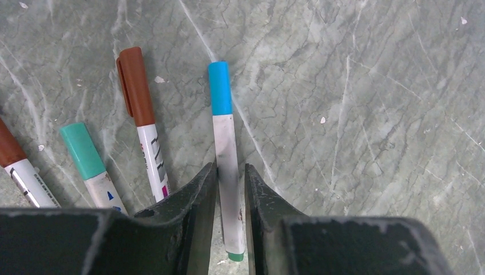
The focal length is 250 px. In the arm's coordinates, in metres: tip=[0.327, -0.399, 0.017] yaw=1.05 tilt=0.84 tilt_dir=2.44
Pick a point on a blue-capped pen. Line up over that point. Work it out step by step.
Blue-capped pen: at (227, 172)
Going straight down, the gripper lands at: (231, 167)
Error right in the image: about -0.003 m
Error up in the image: about -0.003 m
Image right, in the arm's axes = (cos(yaw), sin(yaw)) = (cos(1.05), sin(1.05)) = (0.498, 0.867)
Image up, in the arm's axes = (-sin(yaw), cos(yaw)) = (-0.867, 0.498)
Move = error right * image right + error up * image up = -0.003 * (0.498, 0.867) + (-0.003) * (-0.867, 0.498) = (0.001, -0.004) m
New position = tip + move = (0.327, -0.399) + (0.001, -0.004) = (0.328, -0.403) m
Distance to move = sqrt(0.001^2 + (-0.004)^2) = 0.004 m
Lined up to begin with (within 0.02 m)? 0.004 < 0.02, so yes
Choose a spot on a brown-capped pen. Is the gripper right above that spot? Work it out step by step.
Brown-capped pen: at (140, 109)
Going straight down, the gripper lands at: (231, 167)
Error right in the image: about -0.052 m
Error up in the image: about 0.034 m
Image right, in the arm's axes = (cos(yaw), sin(yaw)) = (cos(1.05), sin(1.05)) = (0.498, 0.867)
Image up, in the arm's axes = (-sin(yaw), cos(yaw)) = (-0.867, 0.498)
Move = error right * image right + error up * image up = -0.052 * (0.498, 0.867) + 0.034 * (-0.867, 0.498) = (-0.055, -0.028) m
New position = tip + move = (0.327, -0.399) + (-0.055, -0.028) = (0.272, -0.427) m
Distance to move = sqrt((-0.055)^2 + (-0.028)^2) = 0.062 m
Lined up (within 0.02 m)? 0.062 >= 0.02, so no
